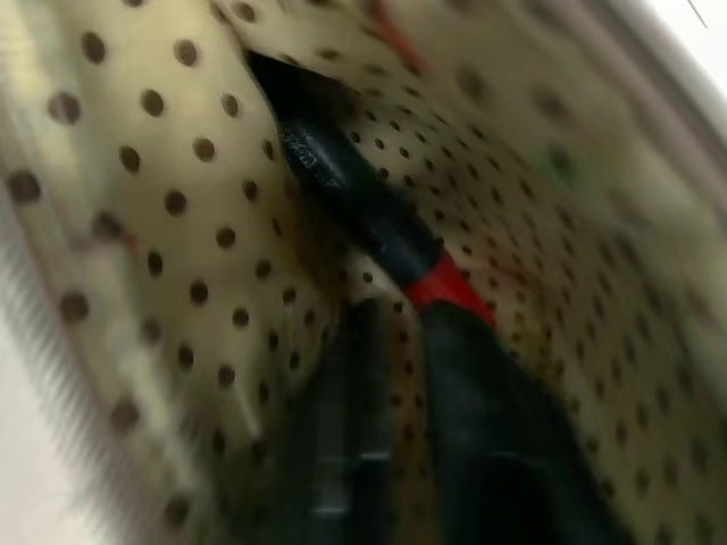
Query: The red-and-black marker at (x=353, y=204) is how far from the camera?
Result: Roughly 4.0 inches from the viewpoint.
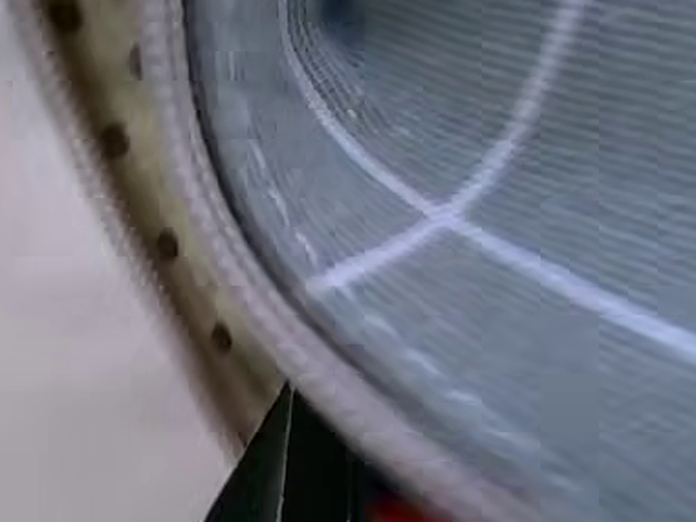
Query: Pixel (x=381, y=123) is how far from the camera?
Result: Roughly 3.0 inches from the viewpoint.
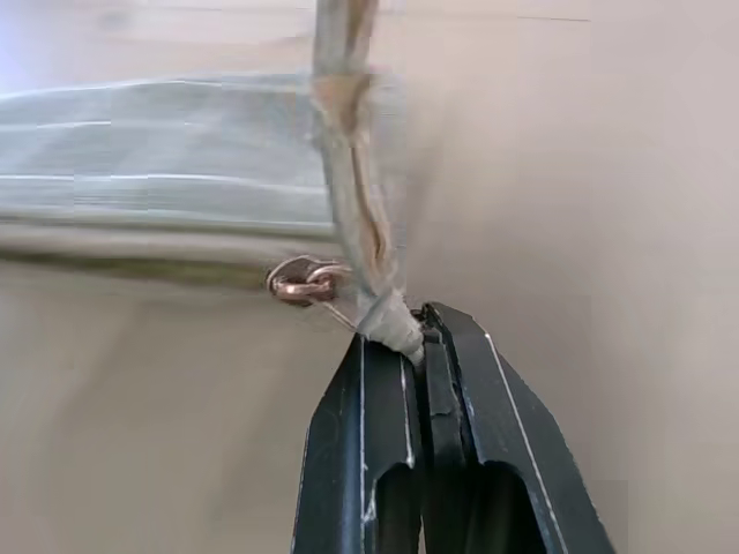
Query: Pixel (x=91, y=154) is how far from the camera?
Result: Roughly 6.1 inches from the viewpoint.
